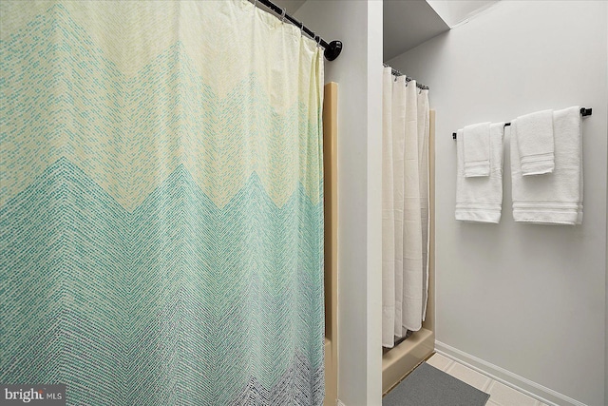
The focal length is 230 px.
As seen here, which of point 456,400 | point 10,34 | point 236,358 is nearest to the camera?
point 10,34

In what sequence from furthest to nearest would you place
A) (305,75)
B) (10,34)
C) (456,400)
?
(456,400) > (305,75) > (10,34)

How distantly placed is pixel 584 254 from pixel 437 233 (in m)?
0.67

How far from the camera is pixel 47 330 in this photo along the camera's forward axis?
0.50 m

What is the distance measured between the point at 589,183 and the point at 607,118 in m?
0.29

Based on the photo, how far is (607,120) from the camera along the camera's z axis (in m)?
1.02

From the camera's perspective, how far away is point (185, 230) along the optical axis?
69 centimetres

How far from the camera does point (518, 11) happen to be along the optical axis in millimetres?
1280

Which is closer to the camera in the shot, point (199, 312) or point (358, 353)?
point (199, 312)

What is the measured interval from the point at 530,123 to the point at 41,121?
6.23ft

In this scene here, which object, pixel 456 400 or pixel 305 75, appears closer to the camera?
pixel 305 75

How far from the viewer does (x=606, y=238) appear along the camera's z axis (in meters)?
1.03

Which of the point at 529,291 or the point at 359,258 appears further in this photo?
the point at 529,291

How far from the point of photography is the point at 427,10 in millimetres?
1379

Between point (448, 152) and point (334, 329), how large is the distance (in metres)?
1.38

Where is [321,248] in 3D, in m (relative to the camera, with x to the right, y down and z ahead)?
(0.08, 0.21, 1.03)

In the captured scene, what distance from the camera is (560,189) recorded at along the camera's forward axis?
109 cm

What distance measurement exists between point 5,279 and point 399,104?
1.68m

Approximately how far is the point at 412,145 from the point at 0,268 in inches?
66.6

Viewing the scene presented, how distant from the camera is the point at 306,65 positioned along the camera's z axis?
1002 mm

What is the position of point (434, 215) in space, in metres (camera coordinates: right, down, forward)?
(0.96, 0.09, 1.65)

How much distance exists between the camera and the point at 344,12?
3.48 feet

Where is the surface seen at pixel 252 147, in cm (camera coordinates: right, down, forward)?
(-19, -20, 84)
